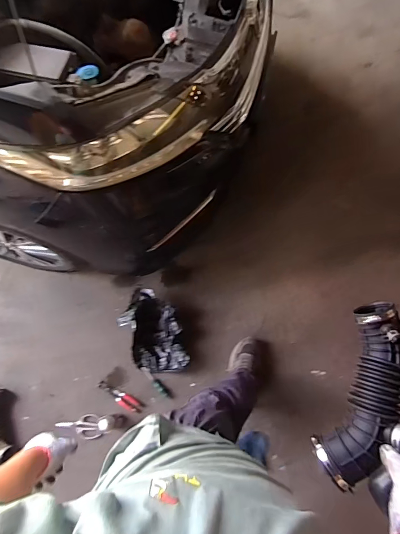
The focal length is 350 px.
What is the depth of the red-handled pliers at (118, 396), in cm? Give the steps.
Edges: (98, 384), (142, 410)
True size across the view: about 23.1 cm
Size in pixels = sqrt((142 - 98)^2 + (410 - 384)^2) = 51 px
Depth = focal length * true size / size in pixels = 350 * 23.1 / 51 = 158.5 cm
